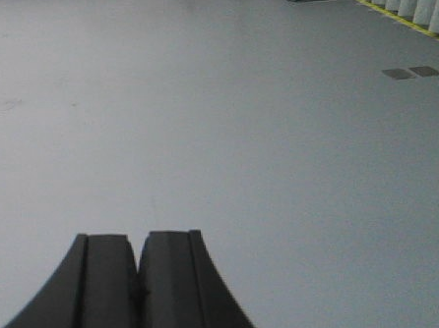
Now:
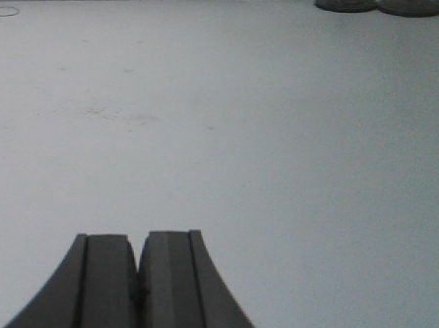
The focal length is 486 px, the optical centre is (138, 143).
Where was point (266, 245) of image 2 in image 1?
[123, 191]
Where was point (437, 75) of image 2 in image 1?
[262, 42]
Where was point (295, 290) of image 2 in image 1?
[146, 221]
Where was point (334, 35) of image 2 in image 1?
[181, 17]
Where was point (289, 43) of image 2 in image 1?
[144, 26]
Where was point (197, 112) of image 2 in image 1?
[62, 92]
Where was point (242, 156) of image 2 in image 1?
[103, 125]
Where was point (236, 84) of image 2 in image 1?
[97, 65]
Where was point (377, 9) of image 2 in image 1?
out of view
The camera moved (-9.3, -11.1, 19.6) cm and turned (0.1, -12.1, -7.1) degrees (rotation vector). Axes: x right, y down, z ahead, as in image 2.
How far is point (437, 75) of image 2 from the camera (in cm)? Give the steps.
In image 1: (262, 42)
Lens distortion: too large to triangulate
Estimated depth ≈ 232.9 cm
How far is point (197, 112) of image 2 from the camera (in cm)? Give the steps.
In image 1: (62, 92)
Lens distortion: small
With the camera's turn undone = (62, 92) rotated by (-0.1, 12.1, 7.1) degrees = (172, 91)
Disparity in x = 172 − 197 = -25 px
Pixels from centre = 172 − 138 = 34 px
Depth = (focal length × move right − pixels from centre × move ahead) / disparity = (486 × (-9.3) − 34 × 19.6) / (-25) = (-4519.8 − 666.4) / (-25) = -5186.2 / (-25) = 207.4 cm
